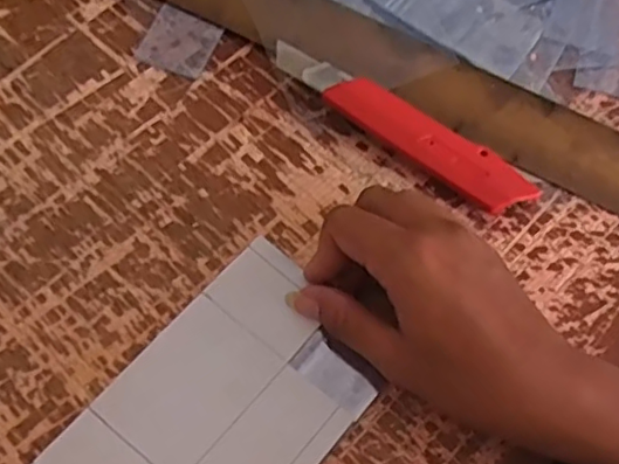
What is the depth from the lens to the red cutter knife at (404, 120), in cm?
40.3
